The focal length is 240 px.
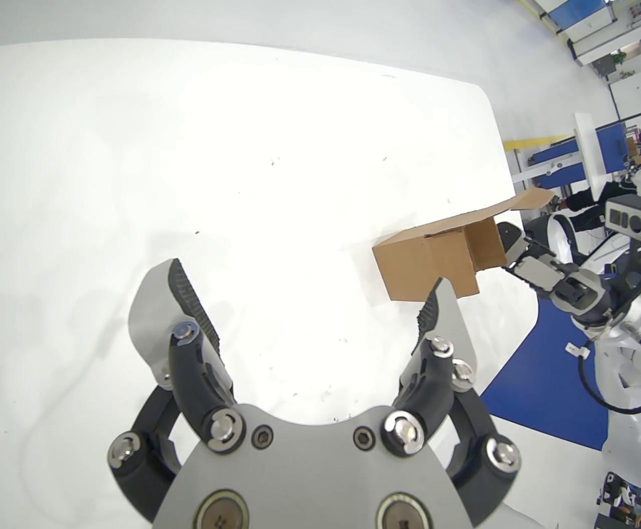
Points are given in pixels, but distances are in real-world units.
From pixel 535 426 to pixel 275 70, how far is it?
4.637ft

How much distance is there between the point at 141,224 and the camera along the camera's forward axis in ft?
0.649

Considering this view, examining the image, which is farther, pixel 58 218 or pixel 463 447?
pixel 58 218

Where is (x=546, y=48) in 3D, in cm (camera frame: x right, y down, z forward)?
(377.3, -358.1, 330.7)

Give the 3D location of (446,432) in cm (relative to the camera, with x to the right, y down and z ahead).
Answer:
(21.9, 26.4, 37.6)

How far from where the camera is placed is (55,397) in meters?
0.160

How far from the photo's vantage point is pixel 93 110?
0.602 feet

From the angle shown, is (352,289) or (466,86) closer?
(352,289)

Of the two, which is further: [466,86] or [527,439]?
[527,439]

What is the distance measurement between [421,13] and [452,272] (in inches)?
101.19

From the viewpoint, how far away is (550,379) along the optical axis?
84.8 cm

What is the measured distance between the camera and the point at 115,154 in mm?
191

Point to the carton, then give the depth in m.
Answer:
(431,260), 0.259 m

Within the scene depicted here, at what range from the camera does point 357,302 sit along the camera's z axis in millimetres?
304

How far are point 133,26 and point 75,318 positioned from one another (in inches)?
47.36

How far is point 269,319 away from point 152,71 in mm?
259

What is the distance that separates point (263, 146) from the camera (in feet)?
0.841

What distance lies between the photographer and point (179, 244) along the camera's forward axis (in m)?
0.211
